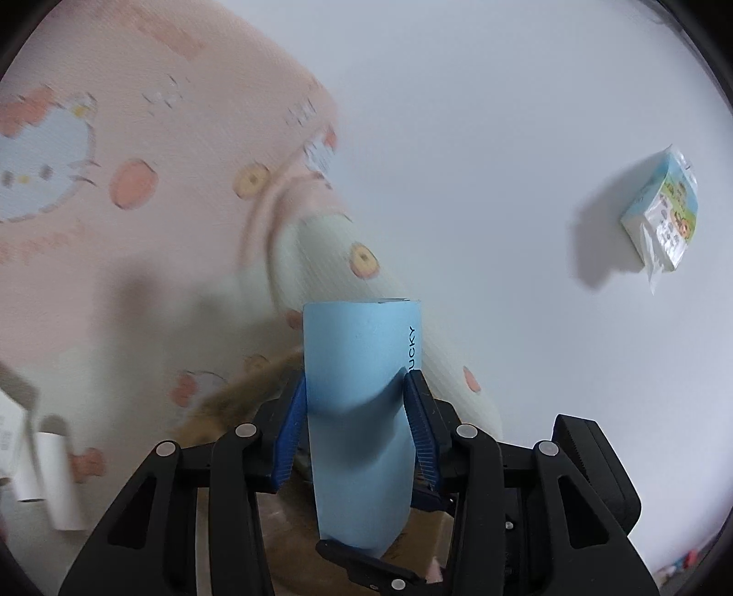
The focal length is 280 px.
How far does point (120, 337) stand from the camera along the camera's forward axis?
0.27 meters

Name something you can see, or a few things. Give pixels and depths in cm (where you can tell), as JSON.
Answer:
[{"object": "small tissue pack", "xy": [664, 216]}, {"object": "case", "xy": [358, 413], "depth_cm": 10.8}]

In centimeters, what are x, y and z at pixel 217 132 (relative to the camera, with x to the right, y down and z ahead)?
(-20.4, -24.7, 30.6)

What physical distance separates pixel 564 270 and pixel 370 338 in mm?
458

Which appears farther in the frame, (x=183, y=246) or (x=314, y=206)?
(x=314, y=206)

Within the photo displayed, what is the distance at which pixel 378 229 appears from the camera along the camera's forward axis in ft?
1.60

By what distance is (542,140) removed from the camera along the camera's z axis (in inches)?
14.01

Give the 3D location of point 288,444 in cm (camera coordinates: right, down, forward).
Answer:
(-2.4, 4.6, 8.3)

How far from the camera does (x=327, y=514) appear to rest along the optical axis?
0.12 m

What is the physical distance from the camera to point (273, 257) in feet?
1.45

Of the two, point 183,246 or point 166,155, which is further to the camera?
point 183,246

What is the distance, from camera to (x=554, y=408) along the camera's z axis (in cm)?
42.9

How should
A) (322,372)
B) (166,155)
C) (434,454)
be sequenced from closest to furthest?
(434,454)
(322,372)
(166,155)

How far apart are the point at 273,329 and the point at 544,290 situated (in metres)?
0.48

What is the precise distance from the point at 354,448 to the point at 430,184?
450mm

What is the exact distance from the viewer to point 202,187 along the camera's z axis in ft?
1.12

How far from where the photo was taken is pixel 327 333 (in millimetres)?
106

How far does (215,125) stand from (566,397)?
29.64 inches
